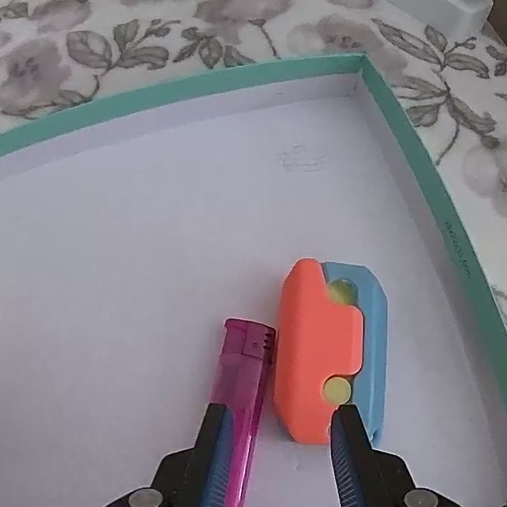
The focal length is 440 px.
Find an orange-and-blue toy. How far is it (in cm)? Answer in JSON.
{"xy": [331, 317], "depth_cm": 16.3}
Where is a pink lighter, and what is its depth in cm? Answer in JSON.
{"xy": [247, 346], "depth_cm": 17.0}
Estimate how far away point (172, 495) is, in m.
0.08
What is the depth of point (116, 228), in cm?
19.7
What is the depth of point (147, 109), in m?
0.20
